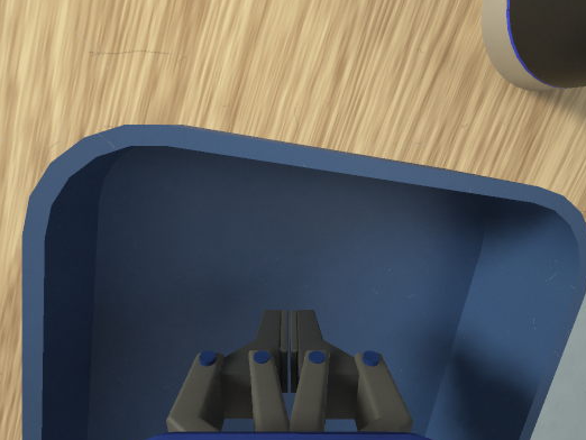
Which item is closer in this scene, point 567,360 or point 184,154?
point 184,154

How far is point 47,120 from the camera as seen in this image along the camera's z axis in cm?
14.4

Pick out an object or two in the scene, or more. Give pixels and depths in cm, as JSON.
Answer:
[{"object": "bin", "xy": [286, 241], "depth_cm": 17.1}]

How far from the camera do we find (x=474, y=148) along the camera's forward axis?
0.595 ft

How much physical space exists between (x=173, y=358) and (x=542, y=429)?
1772 mm

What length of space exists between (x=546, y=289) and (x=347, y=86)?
0.115 metres

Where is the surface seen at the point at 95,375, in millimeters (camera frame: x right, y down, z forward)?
(-89, 70, 168)

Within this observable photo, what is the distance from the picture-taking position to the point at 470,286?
196 millimetres

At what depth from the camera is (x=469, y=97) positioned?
17.5 cm

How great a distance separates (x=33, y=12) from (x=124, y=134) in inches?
3.05

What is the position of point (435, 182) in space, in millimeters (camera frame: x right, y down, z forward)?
(44, -12, 121)

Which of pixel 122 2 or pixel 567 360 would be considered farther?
pixel 567 360

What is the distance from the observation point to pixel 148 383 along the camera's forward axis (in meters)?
0.174

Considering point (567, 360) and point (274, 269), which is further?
point (567, 360)

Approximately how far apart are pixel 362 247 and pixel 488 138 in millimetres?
78

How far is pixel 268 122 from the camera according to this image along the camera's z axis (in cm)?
16.0

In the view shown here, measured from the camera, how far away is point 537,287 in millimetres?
158

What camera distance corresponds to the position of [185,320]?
0.559ft
